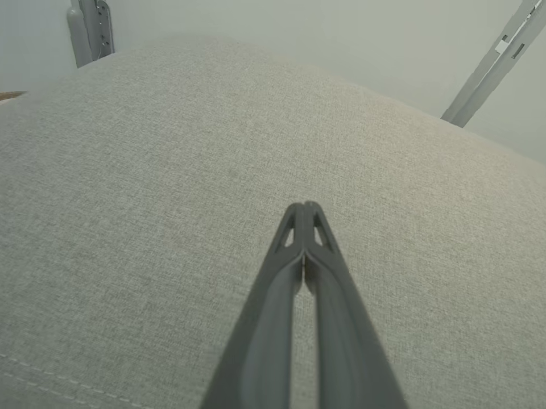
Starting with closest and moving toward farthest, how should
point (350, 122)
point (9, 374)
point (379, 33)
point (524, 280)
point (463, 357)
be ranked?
point (9, 374), point (463, 357), point (524, 280), point (350, 122), point (379, 33)

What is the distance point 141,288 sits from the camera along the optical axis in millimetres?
158

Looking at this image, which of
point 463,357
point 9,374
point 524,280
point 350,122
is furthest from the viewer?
point 350,122

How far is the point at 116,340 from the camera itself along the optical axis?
144mm

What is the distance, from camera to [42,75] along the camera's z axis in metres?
0.609

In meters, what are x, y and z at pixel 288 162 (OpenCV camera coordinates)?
(0.014, -0.037, 0.241)

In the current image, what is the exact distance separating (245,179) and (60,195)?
0.120 m

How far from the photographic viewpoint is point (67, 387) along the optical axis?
0.431 ft

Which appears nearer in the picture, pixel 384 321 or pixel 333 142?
pixel 384 321

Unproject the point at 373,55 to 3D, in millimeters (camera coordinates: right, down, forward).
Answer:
(248, -369, 650)

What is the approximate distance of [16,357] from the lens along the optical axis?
0.134 m

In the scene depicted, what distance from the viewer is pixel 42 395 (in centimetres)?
12.9

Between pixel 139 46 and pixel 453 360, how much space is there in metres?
0.459

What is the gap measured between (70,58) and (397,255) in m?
0.850

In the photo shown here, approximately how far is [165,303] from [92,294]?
0.037 m

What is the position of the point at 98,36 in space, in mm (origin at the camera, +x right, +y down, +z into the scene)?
(-482, -465, 763)

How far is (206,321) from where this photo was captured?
156mm

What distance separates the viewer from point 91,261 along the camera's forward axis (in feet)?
0.528

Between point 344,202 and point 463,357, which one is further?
point 344,202

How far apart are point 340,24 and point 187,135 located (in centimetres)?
58.3

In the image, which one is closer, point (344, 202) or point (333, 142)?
point (344, 202)

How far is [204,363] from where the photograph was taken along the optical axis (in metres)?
0.147

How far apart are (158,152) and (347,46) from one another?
620 millimetres
